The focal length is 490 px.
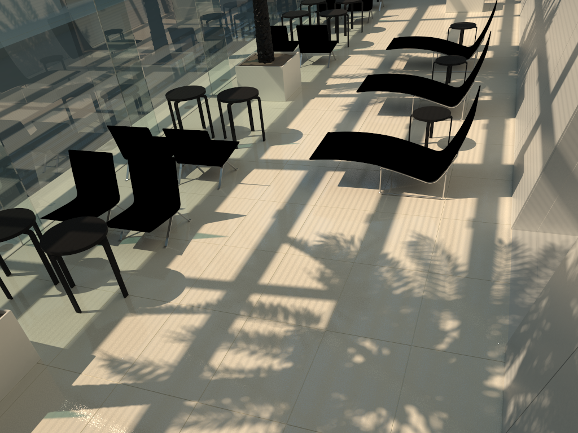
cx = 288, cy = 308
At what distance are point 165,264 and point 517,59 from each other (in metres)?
9.11

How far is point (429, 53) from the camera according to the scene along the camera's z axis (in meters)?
11.3

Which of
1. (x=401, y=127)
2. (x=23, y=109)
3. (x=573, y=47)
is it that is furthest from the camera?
(x=401, y=127)

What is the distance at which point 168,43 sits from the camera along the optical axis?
871 cm

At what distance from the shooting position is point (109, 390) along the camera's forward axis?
4449 mm

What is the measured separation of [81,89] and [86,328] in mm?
3920

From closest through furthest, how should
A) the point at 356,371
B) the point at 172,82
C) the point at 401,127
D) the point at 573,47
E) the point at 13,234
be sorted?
the point at 356,371 → the point at 13,234 → the point at 573,47 → the point at 401,127 → the point at 172,82

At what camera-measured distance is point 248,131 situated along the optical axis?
877cm

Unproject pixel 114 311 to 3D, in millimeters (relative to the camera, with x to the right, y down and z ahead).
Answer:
(-1878, 38, 5289)

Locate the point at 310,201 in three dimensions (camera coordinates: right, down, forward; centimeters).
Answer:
(29, -145, 669)

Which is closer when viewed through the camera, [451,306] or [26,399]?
[26,399]

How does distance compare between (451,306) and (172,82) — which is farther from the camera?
(172,82)

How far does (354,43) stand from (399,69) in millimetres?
2515

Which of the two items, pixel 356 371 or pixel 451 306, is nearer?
pixel 356 371

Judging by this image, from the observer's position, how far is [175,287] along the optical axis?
18.1ft

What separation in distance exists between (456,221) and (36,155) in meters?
5.47

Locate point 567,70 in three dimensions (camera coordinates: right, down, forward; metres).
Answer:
(3.19, -2.72, 5.63)

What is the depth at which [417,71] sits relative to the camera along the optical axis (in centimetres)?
1039

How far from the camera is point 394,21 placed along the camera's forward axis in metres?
13.9

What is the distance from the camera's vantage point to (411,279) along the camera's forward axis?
5252 millimetres

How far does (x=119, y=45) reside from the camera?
23.9ft

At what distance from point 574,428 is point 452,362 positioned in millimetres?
1677

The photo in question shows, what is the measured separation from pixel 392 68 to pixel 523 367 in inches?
353
